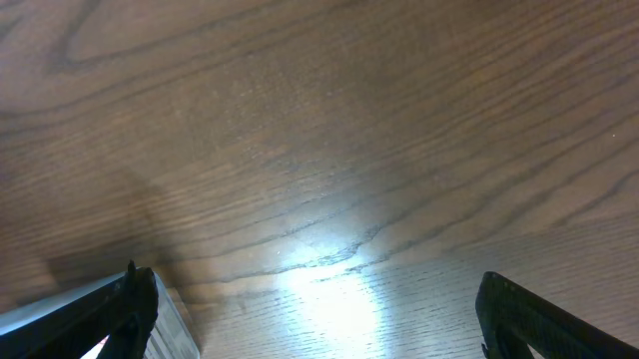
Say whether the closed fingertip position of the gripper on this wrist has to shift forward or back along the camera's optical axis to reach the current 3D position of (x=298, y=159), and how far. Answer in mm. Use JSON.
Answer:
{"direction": "forward", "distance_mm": 154}

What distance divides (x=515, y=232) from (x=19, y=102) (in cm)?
41.5

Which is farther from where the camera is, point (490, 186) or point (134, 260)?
point (134, 260)

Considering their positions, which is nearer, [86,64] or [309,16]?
[309,16]

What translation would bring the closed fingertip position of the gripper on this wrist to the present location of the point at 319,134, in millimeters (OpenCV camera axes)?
(2, -68, 147)

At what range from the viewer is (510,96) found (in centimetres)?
21.6

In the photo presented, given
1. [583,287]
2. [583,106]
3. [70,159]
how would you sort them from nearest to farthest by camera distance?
[583,106] → [583,287] → [70,159]

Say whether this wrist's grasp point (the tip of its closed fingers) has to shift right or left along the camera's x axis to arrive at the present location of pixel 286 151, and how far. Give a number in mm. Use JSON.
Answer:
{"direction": "left", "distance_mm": 23}

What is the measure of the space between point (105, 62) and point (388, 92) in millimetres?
221

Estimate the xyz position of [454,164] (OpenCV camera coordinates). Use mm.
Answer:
(99, -10, 232)

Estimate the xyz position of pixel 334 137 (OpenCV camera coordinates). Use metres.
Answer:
(0.014, -0.030, 0.241)

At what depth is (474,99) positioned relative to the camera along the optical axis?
220 millimetres

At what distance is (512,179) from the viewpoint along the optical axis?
0.751 feet

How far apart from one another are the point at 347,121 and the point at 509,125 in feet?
0.364

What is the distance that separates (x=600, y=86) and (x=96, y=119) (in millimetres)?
371

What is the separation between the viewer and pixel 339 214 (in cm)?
25.5

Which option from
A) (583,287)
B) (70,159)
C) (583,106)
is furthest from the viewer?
(70,159)

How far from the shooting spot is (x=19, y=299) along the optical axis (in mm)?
330

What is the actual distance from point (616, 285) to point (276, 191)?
0.860ft

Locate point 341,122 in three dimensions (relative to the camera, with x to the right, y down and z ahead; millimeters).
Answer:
(19, -41, 237)

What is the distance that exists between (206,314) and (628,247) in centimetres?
34.0

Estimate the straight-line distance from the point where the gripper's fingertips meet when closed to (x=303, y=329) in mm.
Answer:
216

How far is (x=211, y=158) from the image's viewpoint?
0.851 feet

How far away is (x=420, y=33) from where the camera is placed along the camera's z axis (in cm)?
21.5

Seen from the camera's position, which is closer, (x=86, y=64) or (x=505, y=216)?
(x=505, y=216)

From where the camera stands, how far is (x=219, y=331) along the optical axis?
301 mm

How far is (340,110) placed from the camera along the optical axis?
235 millimetres
